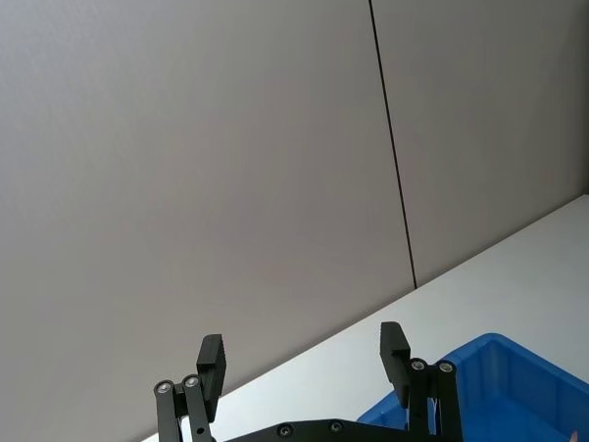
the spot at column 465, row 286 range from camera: 22.2 inches
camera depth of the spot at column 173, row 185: 15.7 inches
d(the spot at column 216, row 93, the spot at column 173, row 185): 4.1 inches
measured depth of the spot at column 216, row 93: 15.6 inches
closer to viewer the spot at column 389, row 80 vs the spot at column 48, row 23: The spot at column 48, row 23
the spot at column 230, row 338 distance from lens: 18.4 inches
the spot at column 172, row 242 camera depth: 16.1 inches
